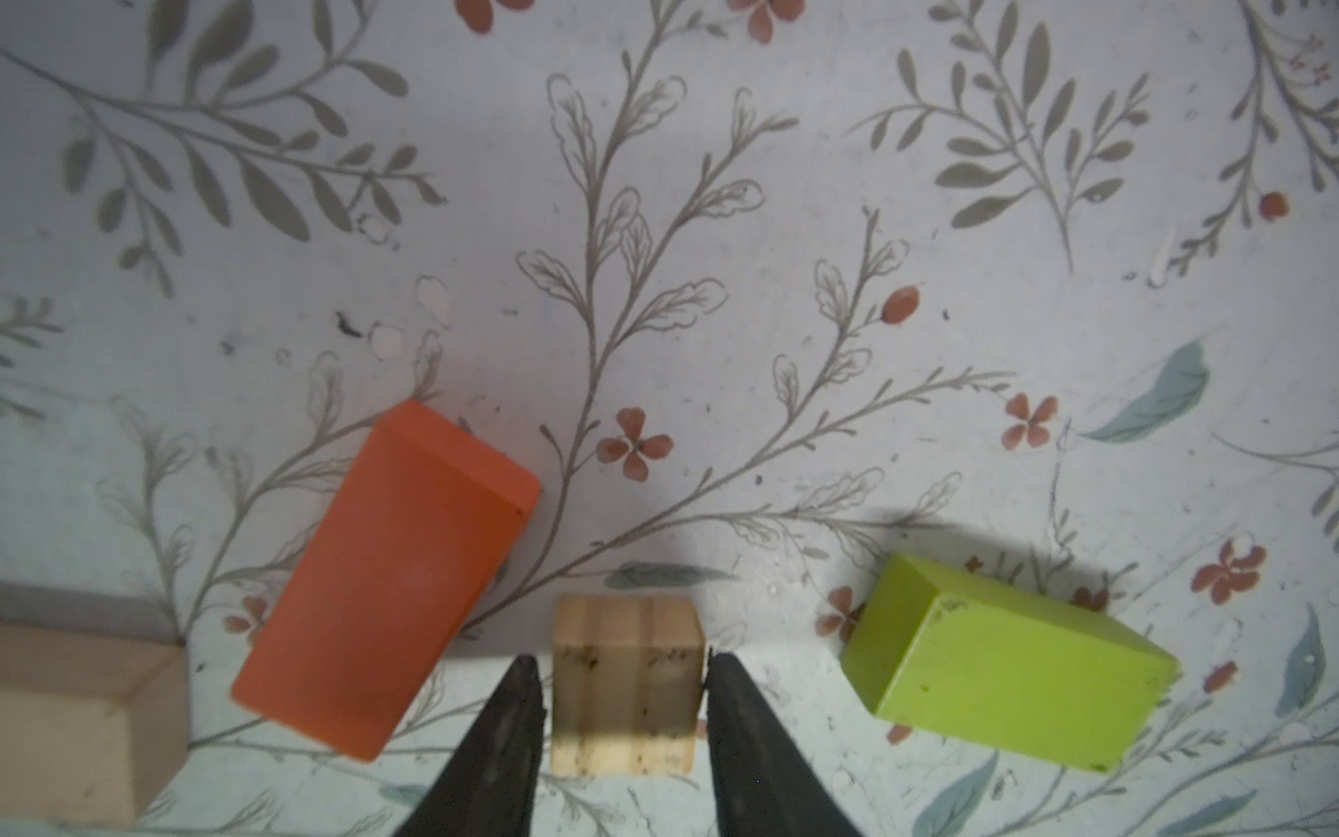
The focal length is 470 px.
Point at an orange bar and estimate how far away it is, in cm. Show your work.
Location: (429, 513)
Edges: (302, 733), (472, 437)
Apparent span = √((472 − 302)² + (733 − 437)²) = 341 px
True span ≈ 6.2 cm
Distance = focal length × true span ÷ apparent span = 470 × 6.2 ÷ 341 = 8.5 cm
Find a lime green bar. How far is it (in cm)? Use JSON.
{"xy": [978, 660], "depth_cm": 9.4}
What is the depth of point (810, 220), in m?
0.087
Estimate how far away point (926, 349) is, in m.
0.094
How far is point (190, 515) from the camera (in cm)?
9.3
